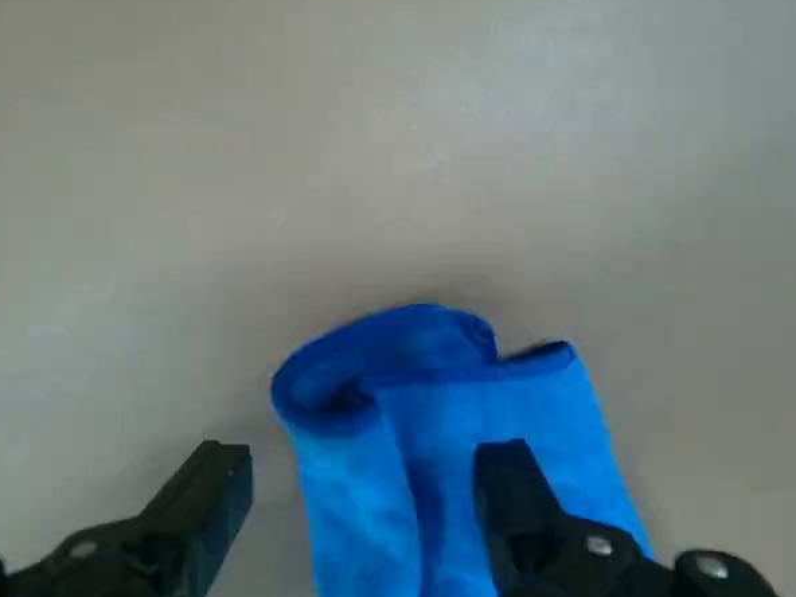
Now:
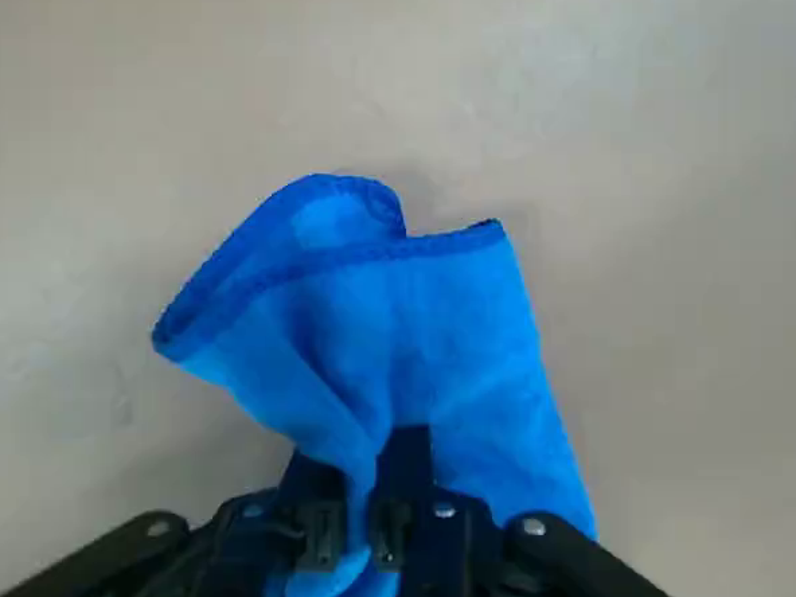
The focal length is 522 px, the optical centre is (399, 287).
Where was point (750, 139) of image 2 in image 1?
[748, 238]
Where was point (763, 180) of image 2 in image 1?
[760, 273]
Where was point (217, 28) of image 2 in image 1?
[287, 170]
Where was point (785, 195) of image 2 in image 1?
[781, 285]
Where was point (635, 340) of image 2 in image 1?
[652, 414]
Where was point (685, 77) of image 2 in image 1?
[687, 189]
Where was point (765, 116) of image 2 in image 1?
[760, 218]
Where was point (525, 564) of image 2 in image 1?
on the gripper
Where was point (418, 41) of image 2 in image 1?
[456, 171]
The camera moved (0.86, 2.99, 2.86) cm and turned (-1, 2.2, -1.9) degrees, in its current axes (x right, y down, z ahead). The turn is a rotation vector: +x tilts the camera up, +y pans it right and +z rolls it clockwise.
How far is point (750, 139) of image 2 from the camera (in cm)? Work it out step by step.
Match in image 1: (748, 238)
Lens distortion: small
With the camera's turn undone = (748, 238) rotated by (1, -2.2, 1.9) degrees = (722, 241)
Parallax in y = 241 - 139 = 102 px
Pixels from centre = 241 - 287 = -46 px
Depth = (focal length * move down - pixels from centre * move ahead) / parallax = (522 * 2.99 - (-46) * 2.86) / 102 = (1560.78 - (-131.56)) / 102 = 1692.34 / 102 = 16.6 cm
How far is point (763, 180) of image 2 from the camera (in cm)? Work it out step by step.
Match in image 1: (760, 273)
Lens distortion: small
With the camera's turn undone = (760, 273) rotated by (1, -2.2, 1.9) degrees = (732, 276)
Parallax in y = 276 - 180 = 96 px
Pixels from centre = 276 - 287 = -11 px
Depth = (focal length * move down - pixels from centre * move ahead) / parallax = (522 * 2.99 - (-11) * 2.86) / 96 = (1560.78 - (-31.46)) / 96 = 1592.24 / 96 = 16.6 cm
